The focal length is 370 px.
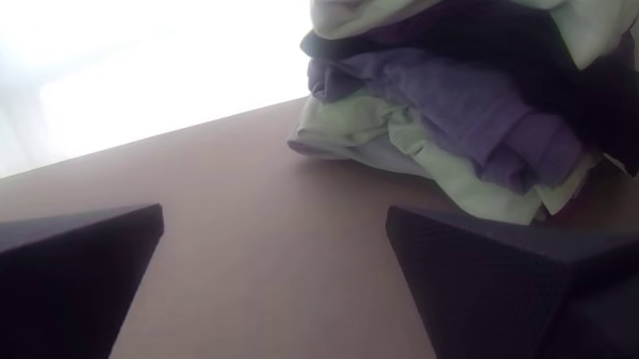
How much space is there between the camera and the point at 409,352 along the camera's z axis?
0.190m

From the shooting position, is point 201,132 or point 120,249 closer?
point 120,249

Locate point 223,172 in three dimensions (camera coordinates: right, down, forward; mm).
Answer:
(-110, -7, 411)

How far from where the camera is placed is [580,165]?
193 mm

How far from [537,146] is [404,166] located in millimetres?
134

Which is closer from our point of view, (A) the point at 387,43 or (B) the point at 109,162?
(A) the point at 387,43

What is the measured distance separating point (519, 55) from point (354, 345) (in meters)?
0.207

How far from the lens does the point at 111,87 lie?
66.8cm

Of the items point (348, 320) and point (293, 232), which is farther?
point (293, 232)

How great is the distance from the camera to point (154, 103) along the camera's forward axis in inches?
27.57

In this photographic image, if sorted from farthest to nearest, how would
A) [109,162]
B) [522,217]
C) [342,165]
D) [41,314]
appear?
[109,162]
[342,165]
[522,217]
[41,314]

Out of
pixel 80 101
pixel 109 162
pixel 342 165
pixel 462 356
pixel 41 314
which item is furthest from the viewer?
pixel 80 101

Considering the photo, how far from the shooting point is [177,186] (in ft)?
1.317

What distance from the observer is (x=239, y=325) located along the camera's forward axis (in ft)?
0.756

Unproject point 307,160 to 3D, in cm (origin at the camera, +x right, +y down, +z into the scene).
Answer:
(-1.3, -2.1, 39.5)

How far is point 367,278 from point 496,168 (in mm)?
111

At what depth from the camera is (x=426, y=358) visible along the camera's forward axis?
18.4 centimetres

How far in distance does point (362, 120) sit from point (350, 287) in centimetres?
14.8

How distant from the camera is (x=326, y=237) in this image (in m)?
0.290

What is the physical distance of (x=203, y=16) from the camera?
617 millimetres

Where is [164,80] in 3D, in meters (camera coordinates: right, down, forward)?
(-0.314, -0.196, 0.676)

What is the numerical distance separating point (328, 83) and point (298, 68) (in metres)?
0.405

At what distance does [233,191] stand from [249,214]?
4.8 centimetres
